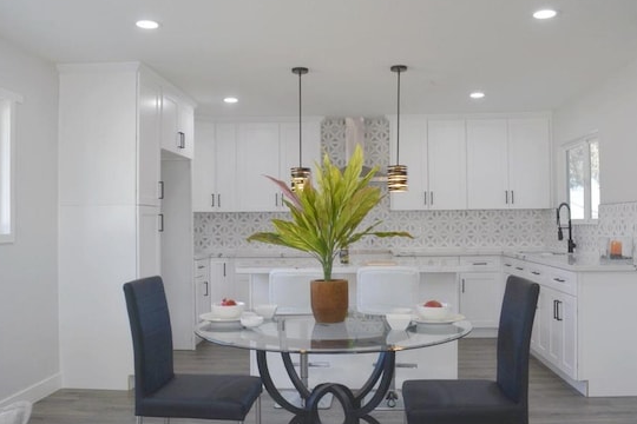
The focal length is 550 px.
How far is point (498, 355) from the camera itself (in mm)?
2612

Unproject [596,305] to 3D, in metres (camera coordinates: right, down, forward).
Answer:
(1.95, 0.66, 3.85)

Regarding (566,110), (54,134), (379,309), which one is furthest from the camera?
(566,110)

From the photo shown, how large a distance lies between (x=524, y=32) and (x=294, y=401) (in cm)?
285

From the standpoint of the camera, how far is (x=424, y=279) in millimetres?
4401

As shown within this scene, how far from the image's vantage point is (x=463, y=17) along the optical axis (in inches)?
130

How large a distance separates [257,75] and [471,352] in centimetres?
319

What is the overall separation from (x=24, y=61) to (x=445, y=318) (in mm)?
3333

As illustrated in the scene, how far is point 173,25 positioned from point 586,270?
320 cm

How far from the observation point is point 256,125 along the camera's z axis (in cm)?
635

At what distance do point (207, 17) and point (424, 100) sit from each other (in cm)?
279

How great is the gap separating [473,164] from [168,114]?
3336mm

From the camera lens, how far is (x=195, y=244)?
676 cm

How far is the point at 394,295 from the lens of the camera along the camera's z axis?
3.39m

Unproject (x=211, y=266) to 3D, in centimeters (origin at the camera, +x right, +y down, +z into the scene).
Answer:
(-117, 60, 614)

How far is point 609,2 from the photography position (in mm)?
3073

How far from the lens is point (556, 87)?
16.5ft

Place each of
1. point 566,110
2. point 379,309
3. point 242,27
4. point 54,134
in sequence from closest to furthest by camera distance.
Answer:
1. point 379,309
2. point 242,27
3. point 54,134
4. point 566,110

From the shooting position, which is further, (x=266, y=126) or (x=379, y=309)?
(x=266, y=126)

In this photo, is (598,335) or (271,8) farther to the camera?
(598,335)

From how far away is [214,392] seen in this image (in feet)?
7.96

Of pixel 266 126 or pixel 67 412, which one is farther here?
pixel 266 126

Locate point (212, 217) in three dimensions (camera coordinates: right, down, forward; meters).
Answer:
(-1.28, 0.06, 6.76)
